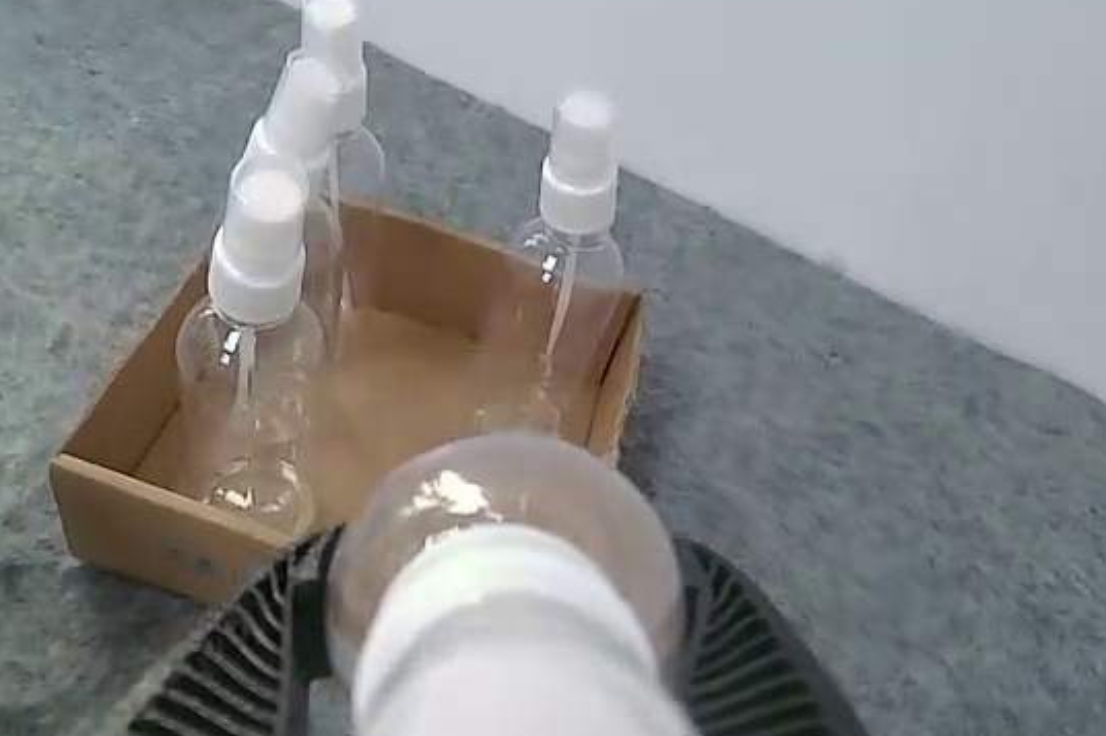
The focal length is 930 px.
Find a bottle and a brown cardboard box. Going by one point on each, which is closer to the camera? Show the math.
Bottle: pixel (250, 345), depth ≈ 24.6 cm
Brown cardboard box: pixel (401, 386), depth ≈ 37.6 cm
Compare the depths: 24.6 < 37.6
Answer: bottle
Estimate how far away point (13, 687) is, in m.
0.27
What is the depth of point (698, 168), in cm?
49.9
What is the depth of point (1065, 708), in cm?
34.1
